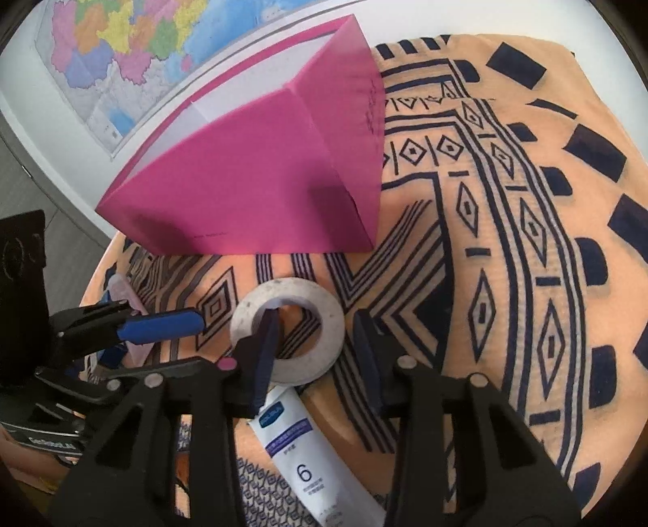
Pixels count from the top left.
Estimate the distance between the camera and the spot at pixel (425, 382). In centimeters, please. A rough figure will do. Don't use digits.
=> Seven centimetres
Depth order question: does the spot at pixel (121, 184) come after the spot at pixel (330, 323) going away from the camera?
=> Yes
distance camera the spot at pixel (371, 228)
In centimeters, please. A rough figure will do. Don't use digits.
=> Fourteen centimetres
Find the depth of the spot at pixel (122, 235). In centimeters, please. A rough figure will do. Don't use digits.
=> Forty-two centimetres
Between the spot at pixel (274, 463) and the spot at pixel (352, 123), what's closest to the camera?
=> The spot at pixel (274, 463)
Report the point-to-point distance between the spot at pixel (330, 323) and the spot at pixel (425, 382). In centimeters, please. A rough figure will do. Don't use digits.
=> Six centimetres
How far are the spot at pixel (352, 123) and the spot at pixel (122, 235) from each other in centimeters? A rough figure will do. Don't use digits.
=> Fifty-three centimetres
